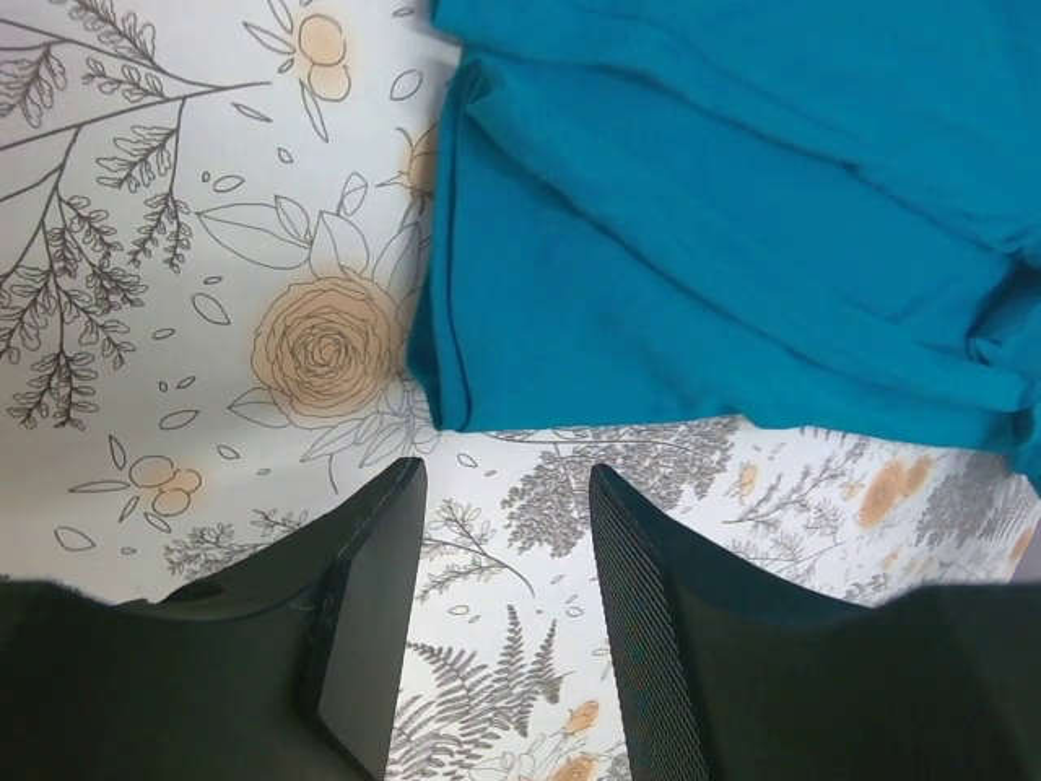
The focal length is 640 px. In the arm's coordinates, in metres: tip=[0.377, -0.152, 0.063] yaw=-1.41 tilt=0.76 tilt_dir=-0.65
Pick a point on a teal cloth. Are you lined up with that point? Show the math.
Teal cloth: at (713, 207)
Spot straight below the gripper: (426, 419)
Gap right in the image ~ 0.114 m
Gap up in the image ~ 0.050 m
Image right, in the arm's axes = (cos(yaw), sin(yaw)) = (cos(-1.41), sin(-1.41)) = (0.160, -0.987)
Image up, in the arm's axes = (-sin(yaw), cos(yaw)) = (0.987, 0.160)
Move = gap right * image right + gap up * image up = 0.114 * (0.160, -0.987) + 0.050 * (0.987, 0.160) = (0.068, -0.105) m
New position = tip + move = (0.377, -0.152) + (0.068, -0.105) = (0.445, -0.257) m
Length of the move = sqrt(0.068**2 + (-0.105)**2) = 0.125 m
Lined up (within 0.02 m)? 0.125 >= 0.02, so no
